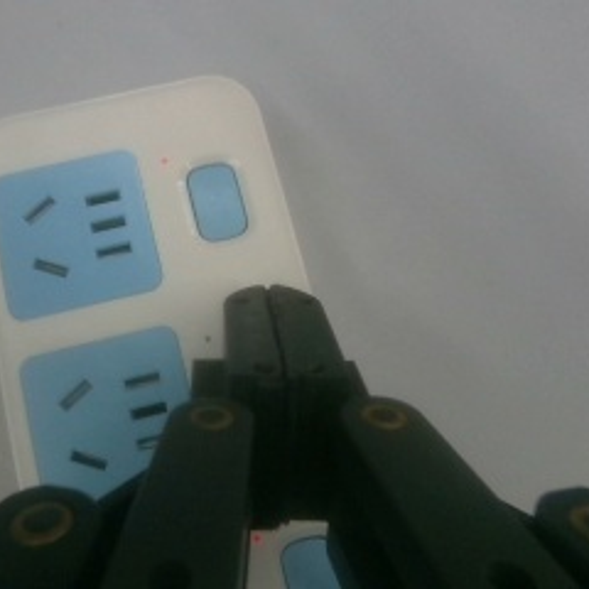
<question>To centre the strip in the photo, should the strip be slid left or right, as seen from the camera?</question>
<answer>right</answer>
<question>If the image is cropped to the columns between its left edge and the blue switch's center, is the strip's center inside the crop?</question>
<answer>yes</answer>
